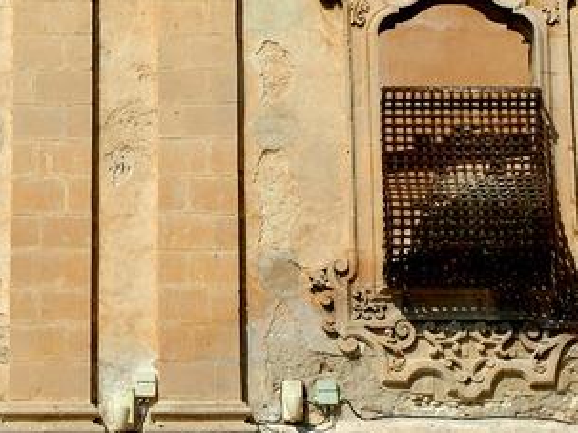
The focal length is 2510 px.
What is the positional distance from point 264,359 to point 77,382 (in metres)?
1.15

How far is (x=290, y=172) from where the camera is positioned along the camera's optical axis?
15.6 metres

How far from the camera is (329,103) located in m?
15.8

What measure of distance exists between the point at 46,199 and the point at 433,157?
240cm

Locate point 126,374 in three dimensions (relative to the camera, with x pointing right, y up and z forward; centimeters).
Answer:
(-98, -96, 1522)

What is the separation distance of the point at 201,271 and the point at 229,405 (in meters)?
0.85

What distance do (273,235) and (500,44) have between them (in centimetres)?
194

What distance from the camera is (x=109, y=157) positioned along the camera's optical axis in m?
15.6

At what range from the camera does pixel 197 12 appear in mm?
15776

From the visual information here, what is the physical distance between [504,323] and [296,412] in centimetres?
141

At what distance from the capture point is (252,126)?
1570 centimetres

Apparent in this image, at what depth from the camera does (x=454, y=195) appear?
1536cm

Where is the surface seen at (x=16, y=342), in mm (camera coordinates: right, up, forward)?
(-1653, -764, 15180)

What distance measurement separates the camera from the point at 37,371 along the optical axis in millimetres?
15131

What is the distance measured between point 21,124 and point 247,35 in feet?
5.06

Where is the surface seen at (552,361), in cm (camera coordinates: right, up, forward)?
(160, -88, 1540)

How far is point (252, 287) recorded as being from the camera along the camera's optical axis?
15412 millimetres

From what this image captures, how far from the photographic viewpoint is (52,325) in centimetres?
1521
